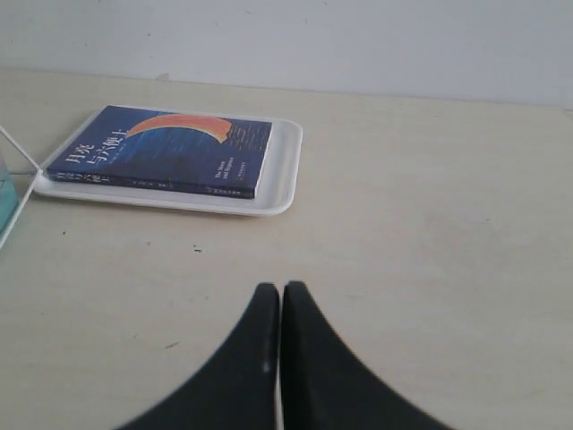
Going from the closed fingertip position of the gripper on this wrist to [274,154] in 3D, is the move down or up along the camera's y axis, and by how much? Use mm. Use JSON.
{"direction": "up", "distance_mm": 81}

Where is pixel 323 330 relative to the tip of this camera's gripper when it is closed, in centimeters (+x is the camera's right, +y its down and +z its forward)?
(0.8, -0.5, -3.0)

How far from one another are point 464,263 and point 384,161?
167 mm

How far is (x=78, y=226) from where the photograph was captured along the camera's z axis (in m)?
0.403

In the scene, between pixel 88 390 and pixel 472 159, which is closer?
pixel 88 390

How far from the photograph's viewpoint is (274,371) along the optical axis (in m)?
0.078

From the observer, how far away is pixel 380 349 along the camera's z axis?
1.029 feet

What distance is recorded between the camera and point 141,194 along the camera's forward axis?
43.7 centimetres

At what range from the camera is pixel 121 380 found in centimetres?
28.7

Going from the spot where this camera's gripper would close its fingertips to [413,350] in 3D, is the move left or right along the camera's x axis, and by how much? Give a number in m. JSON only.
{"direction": "right", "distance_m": 0.091}

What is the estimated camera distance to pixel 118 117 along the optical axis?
0.537m

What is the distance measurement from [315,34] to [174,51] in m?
0.209

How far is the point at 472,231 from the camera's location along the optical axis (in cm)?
41.8

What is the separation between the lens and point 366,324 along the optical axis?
12.98 inches

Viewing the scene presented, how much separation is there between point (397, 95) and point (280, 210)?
1.126 feet

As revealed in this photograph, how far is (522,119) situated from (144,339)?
0.564 metres

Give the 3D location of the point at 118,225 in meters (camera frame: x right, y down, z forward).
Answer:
(-0.152, 0.026, 0.406)

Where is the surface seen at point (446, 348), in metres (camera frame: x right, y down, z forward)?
(0.115, 0.108, 0.316)

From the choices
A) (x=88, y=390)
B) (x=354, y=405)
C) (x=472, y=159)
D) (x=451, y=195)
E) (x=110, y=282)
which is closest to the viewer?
(x=354, y=405)

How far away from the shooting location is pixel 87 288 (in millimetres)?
346

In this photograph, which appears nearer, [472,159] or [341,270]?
[341,270]

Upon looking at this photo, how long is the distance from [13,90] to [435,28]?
0.592 metres

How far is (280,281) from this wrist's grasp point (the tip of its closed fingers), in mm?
243

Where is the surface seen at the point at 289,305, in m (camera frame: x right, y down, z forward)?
(0.001, 0.025, 0.101)

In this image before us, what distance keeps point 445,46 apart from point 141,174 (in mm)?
445

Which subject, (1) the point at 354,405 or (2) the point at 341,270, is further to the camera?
(2) the point at 341,270

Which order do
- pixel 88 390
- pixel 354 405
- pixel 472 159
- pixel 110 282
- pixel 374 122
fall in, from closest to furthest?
pixel 354 405, pixel 88 390, pixel 110 282, pixel 472 159, pixel 374 122
